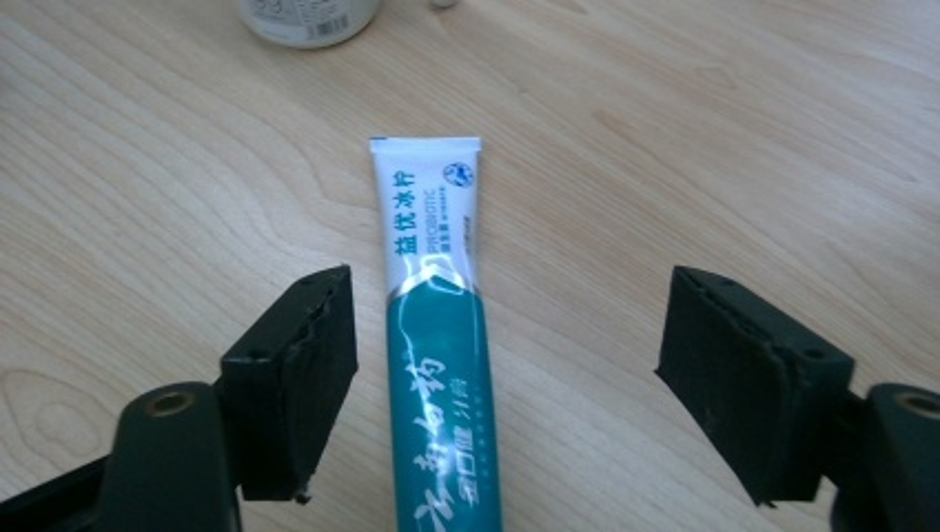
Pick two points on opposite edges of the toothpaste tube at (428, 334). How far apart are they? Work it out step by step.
Actual span ≈ 3.2 cm
Edge pixels: (388, 337), (483, 332)
Apparent span = √((483 - 388)² + (337 - 332)²) = 95 px
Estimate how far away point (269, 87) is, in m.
0.218
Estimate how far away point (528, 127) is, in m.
0.219
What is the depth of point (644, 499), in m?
0.167
